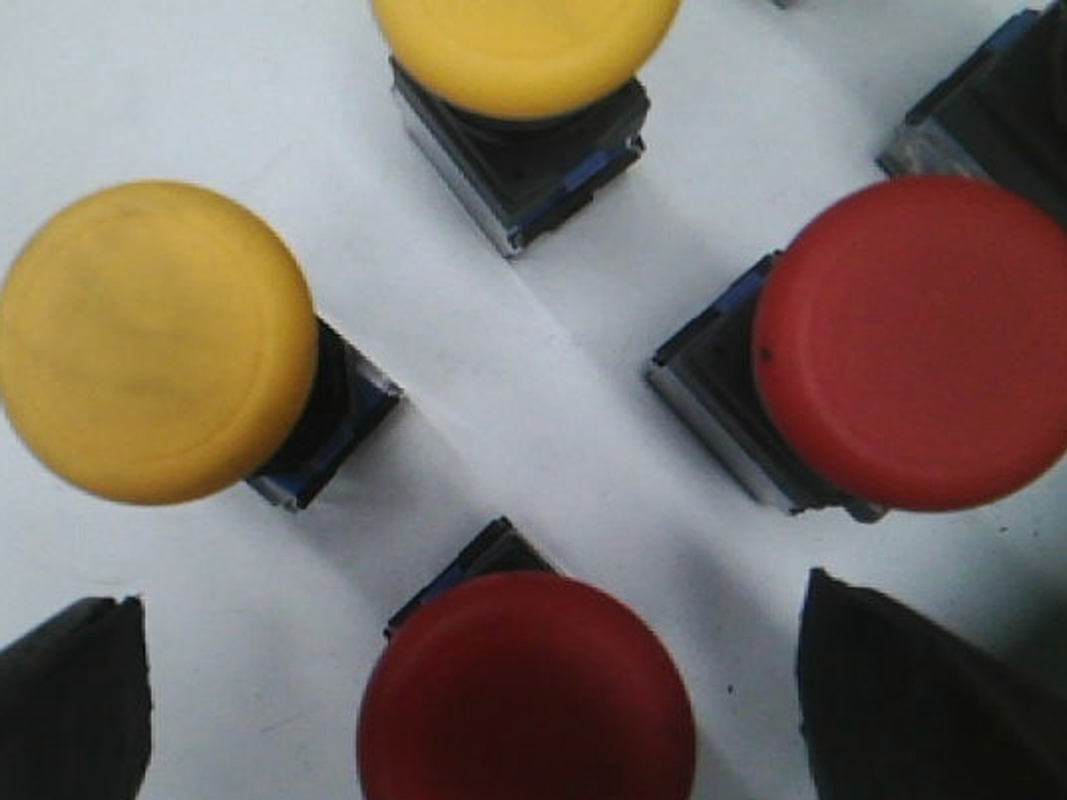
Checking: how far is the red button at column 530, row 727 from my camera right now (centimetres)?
Approx. 11.0 centimetres.
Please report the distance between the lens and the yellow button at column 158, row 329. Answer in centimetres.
Approx. 11.3 centimetres.
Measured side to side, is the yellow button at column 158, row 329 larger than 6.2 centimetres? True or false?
False.
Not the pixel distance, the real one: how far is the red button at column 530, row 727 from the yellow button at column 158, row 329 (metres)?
Approx. 0.062 metres.
